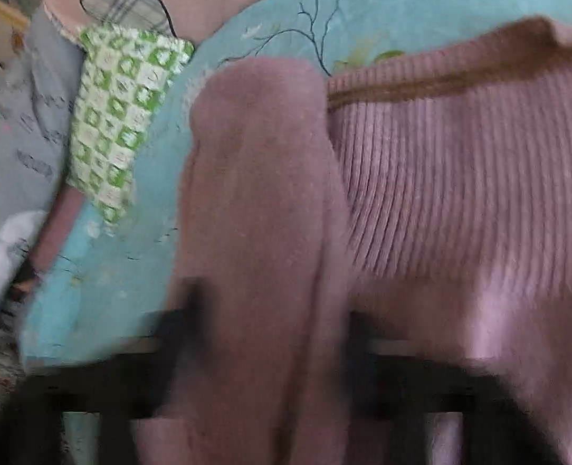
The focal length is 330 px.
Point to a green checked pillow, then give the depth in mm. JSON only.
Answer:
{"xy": [120, 116], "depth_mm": 452}

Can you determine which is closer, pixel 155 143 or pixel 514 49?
pixel 514 49

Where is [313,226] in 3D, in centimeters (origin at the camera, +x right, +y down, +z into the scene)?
(0.9, -0.2, 11.2)

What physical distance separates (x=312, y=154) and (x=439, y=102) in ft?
0.18

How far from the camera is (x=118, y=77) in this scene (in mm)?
429

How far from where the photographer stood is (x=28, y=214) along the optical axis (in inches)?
18.12

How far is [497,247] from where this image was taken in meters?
0.09

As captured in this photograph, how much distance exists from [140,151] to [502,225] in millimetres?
494

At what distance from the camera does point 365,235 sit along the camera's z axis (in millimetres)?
122

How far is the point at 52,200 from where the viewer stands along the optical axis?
1.677ft

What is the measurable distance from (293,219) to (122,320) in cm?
31.5

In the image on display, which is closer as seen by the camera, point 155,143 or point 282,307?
point 282,307

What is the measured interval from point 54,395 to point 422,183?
0.13 meters

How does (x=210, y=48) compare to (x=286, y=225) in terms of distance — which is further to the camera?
(x=210, y=48)

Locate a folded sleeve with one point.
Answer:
[263,197]

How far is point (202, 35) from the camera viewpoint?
15.00 inches

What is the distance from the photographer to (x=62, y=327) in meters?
0.51

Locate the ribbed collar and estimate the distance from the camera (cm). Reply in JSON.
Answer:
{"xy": [500, 169], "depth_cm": 9.1}

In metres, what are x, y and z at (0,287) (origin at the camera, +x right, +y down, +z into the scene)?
(-0.538, 0.124, 0.438)

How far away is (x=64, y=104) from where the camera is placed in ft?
1.56
